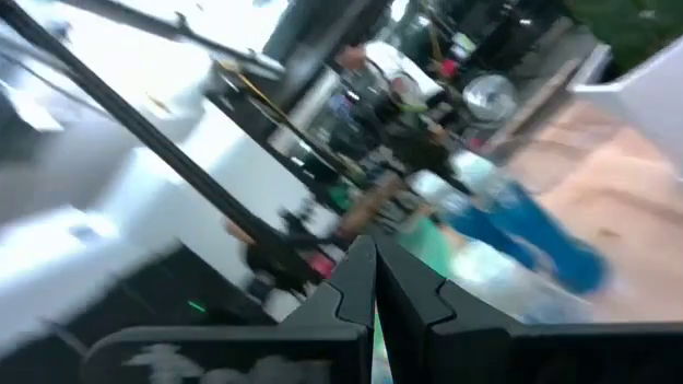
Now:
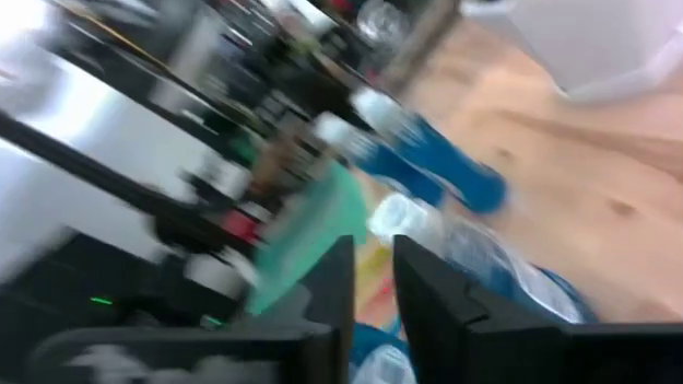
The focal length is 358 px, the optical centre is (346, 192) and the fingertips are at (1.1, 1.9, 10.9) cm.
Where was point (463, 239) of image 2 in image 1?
[545, 298]
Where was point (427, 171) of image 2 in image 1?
[521, 238]
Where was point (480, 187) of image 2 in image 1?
[575, 260]
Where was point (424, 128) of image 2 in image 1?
[522, 195]
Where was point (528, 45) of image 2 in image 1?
[643, 127]
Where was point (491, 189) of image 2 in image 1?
[589, 265]
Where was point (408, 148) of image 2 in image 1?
[502, 211]
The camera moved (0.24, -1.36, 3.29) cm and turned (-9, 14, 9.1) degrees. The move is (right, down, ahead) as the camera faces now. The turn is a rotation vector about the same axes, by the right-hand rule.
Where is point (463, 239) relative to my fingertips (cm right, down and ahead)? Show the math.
Same point in image 1: (545, 298)
Lens distortion: small
Without the rotation = (545, 298) rotated by (9, -14, -9.1) degrees = (447, 210)
Shift in y = 210 - 239 = -29 px
Pixels from centre = 210 - 192 = 18 px
Depth = (focal length * move down - pixels from centre * move ahead) / shift = (358 * (-1.36) - 18 * 3.29) / (-29) = (-486.88 - 59.22) / (-29) = -546.1 / (-29) = 18.8 cm
Right of the camera = (x - centre x) * depth / focal length = (463 - 346) * 18.8 / 358 = 6.1 cm
Down from the camera = (y - centre y) * depth / focal length = (239 - 192) * 18.8 / 358 = 2.5 cm
From the fingertips = (right, down, depth) - fingertips = (6.1, 2.5, 18.8) - (1.1, 1.9, 10.9) = (5.0, 0.6, 7.9) cm
Is that point where the fingertips would close? no
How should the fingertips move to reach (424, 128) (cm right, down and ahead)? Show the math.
Same point in image 1: (522, 195)
Lens distortion: small
Without the rotation = (522, 195) rotated by (9, -14, -9.1) degrees = (419, 121)
Shift in y = 121 - 128 = -7 px, too small to triangulate
Depth by eye ~ 31.8 cm
Right of the camera = (x - centre x) * depth / focal length = (424 - 346) * 31.8 / 358 = 6.9 cm
Down from the camera = (y - centre y) * depth / focal length = (128 - 192) * 31.8 / 358 = -5.7 cm
From the fingertips = (right, down, depth) - fingertips = (6.9, -5.7, 31.8) - (1.1, 1.9, 10.9) = (5.8, -7.6, 20.9) cm
Is that point where the fingertips would close? no
